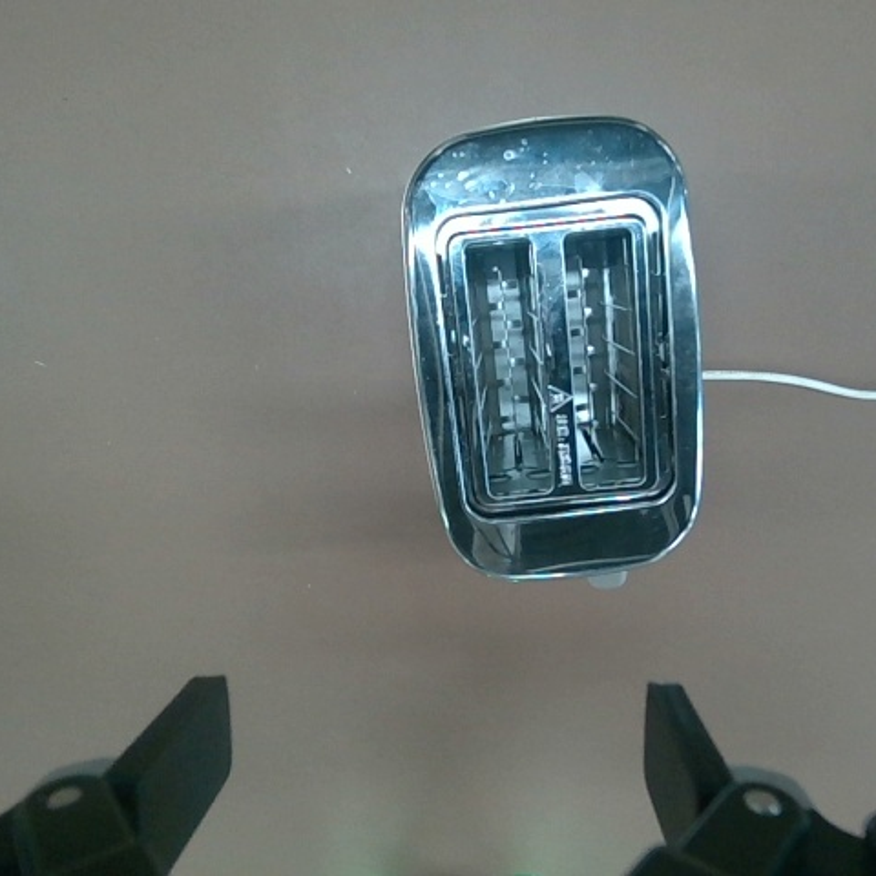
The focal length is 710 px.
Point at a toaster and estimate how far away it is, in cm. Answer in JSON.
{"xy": [552, 420], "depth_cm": 38.7}
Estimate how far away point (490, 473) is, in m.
0.408
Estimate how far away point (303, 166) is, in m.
0.533
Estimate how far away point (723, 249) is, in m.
0.545
